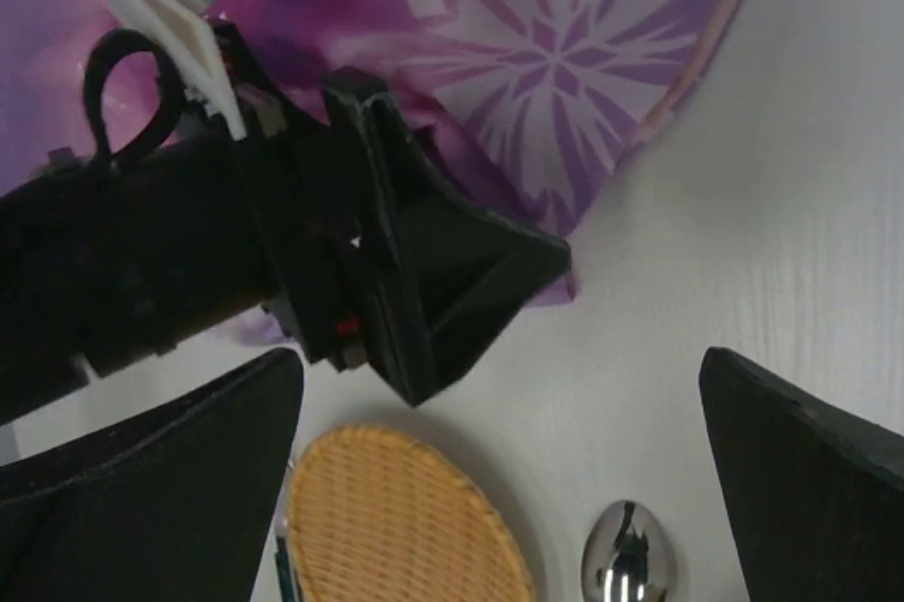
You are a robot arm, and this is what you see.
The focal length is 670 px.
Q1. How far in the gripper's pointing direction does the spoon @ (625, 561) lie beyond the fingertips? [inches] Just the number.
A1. 0.5

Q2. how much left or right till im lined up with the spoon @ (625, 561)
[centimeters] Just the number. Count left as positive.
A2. -5.4

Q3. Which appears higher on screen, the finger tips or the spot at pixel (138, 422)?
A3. the finger tips

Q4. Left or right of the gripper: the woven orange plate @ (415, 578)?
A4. left

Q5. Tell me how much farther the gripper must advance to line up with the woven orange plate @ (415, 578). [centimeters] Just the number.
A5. 3.0

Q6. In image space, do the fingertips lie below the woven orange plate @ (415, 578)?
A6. no

